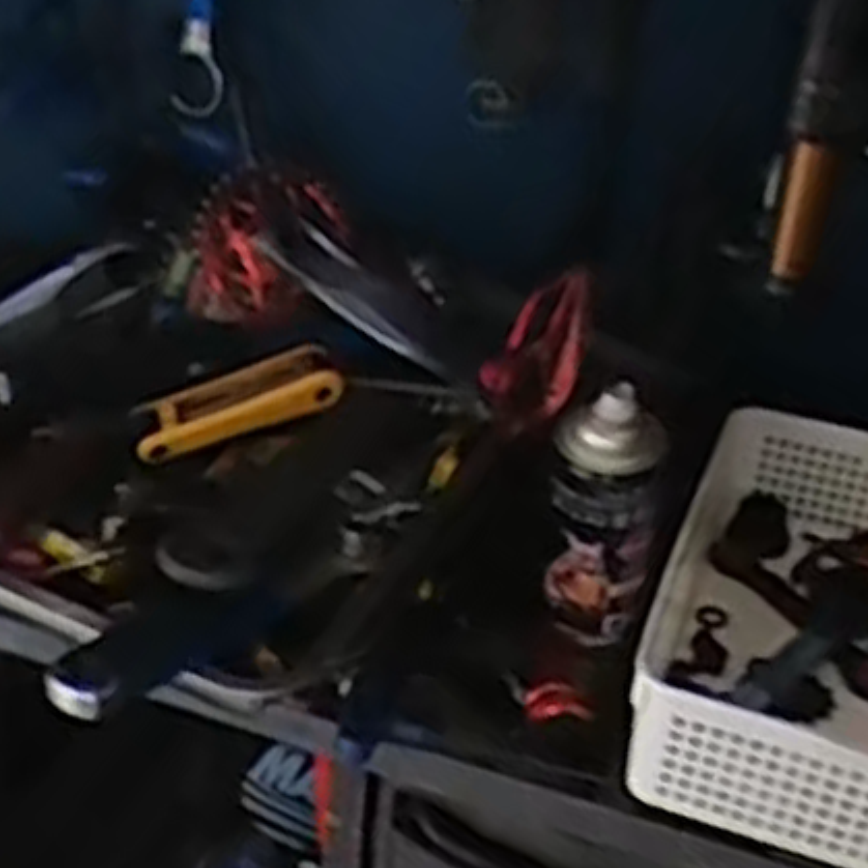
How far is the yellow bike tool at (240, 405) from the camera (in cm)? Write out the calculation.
Edge pixels: (135, 448), (342, 377)
Real size across the line of sight ≈ 13.6 cm
Apparent size = √((342 − 135)² + (448 − 377)²) = 219 px
Focal length ≈ 1450 px
Distance = focal length × real size ÷ apparent size = 1450 × 13.6 ÷ 219 = 90.0 cm
